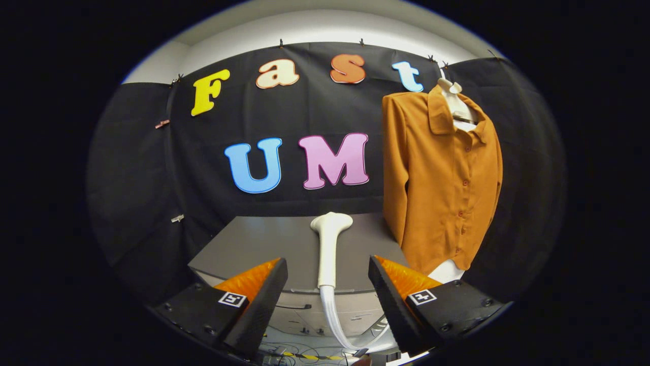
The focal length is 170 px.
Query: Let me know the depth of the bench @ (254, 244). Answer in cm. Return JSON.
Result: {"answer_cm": 40.3}
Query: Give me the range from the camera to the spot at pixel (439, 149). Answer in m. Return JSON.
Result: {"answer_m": 0.320}
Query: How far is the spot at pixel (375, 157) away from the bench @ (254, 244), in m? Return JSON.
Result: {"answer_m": 0.783}
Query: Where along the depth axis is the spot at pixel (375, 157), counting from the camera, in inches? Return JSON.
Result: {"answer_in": 35.4}
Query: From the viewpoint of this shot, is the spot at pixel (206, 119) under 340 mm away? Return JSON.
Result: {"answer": false}
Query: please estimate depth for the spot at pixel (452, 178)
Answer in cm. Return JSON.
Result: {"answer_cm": 33.4}
